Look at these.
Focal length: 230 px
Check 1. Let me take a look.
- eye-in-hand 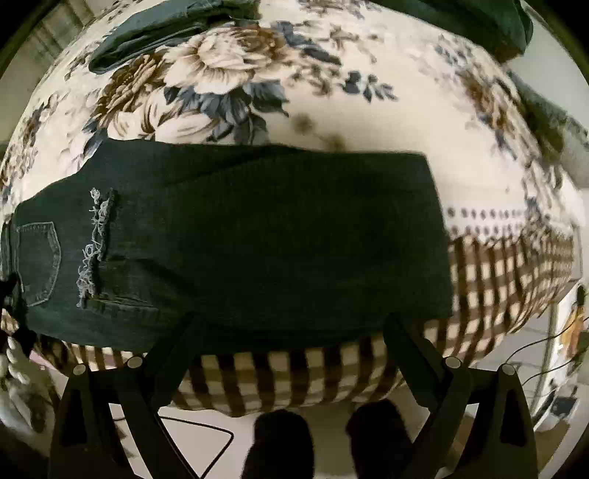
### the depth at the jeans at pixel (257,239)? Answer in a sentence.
The camera sees the jeans at pixel (257,239) at a depth of 17.1 cm.

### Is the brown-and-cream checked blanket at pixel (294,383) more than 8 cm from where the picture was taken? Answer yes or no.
Yes

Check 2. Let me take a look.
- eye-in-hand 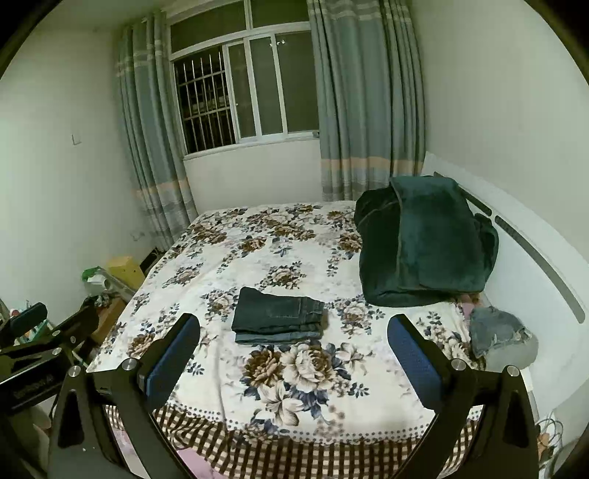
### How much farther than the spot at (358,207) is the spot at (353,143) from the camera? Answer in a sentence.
Depth-wise, the spot at (353,143) exceeds the spot at (358,207) by 29.9 cm.

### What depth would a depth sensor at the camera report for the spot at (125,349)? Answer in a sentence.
The distance between the camera and the spot at (125,349) comes out to 67.4 cm.

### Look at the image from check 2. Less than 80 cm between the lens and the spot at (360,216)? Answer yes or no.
No

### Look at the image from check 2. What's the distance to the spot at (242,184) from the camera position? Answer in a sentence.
Looking through the camera, the spot at (242,184) is about 176.6 cm away.

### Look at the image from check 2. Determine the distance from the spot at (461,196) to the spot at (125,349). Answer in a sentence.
The distance from the spot at (461,196) to the spot at (125,349) is 166.4 cm.

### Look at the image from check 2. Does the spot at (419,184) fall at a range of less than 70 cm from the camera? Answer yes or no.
No

